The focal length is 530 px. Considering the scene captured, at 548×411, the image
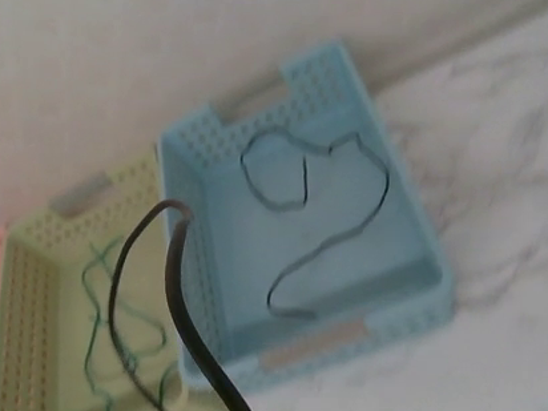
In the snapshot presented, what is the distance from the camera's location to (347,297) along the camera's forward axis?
0.452 metres

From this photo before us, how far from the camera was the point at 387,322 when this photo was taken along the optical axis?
13.61 inches

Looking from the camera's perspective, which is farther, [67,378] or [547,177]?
[67,378]

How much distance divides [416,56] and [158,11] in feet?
0.887

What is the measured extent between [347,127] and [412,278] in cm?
18.7

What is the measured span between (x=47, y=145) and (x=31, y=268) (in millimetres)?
141

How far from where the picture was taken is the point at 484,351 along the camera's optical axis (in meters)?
0.385

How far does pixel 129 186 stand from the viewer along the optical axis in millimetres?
578

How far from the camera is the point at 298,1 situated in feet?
1.692

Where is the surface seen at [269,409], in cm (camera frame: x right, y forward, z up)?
(-0.4, 43.0, -17.2)

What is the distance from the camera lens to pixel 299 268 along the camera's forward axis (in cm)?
48.8

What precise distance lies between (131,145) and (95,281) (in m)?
0.162

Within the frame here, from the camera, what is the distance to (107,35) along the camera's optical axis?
1.639 ft

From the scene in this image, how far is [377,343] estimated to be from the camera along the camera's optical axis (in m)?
0.402

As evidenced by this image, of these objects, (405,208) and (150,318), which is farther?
(150,318)

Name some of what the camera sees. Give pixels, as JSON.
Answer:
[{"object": "single black cable", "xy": [184, 322]}]

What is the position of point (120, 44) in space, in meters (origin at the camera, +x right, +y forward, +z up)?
(-0.147, 0.510, 0.153)

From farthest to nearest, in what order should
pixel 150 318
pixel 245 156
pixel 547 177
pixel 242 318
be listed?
pixel 245 156
pixel 150 318
pixel 242 318
pixel 547 177
